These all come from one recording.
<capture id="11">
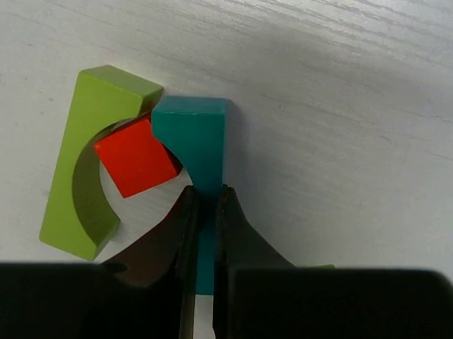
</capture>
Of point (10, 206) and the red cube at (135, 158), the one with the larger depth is point (10, 206).
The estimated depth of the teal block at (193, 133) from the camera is 13.1cm.
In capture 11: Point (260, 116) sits 15.7cm from the camera.
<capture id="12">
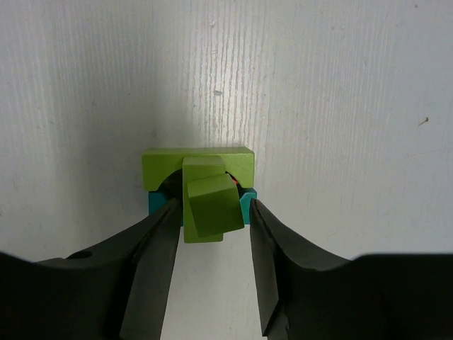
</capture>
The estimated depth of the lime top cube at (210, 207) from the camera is 14.0cm.
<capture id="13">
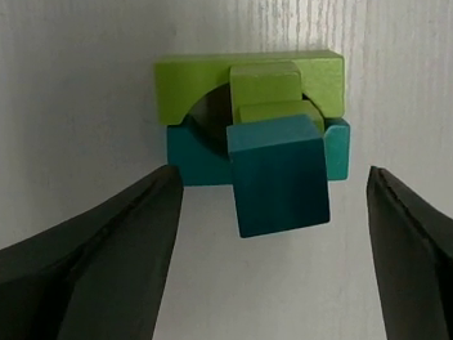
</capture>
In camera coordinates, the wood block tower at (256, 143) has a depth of 13.7cm.
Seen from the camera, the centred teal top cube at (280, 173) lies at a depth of 13.6cm.
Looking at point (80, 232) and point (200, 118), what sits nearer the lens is point (80, 232).
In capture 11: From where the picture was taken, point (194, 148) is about 13.4cm away.
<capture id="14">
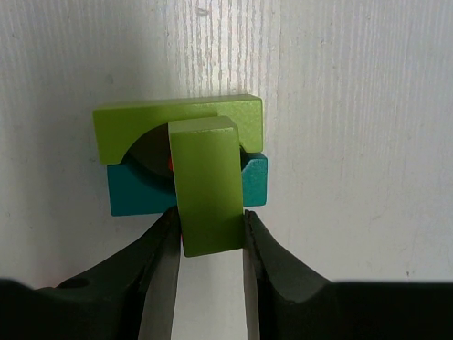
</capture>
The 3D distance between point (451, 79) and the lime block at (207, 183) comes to 16.4cm.
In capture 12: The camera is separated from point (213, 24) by 18.8cm.
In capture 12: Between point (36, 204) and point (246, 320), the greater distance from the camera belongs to point (246, 320).
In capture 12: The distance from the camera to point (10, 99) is 17.9cm.
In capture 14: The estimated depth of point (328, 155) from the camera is 20.5cm.
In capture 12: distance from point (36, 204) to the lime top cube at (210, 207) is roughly 14.2cm
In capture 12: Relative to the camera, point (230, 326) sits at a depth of 25.2cm.
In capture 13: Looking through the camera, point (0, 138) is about 22.8cm away.
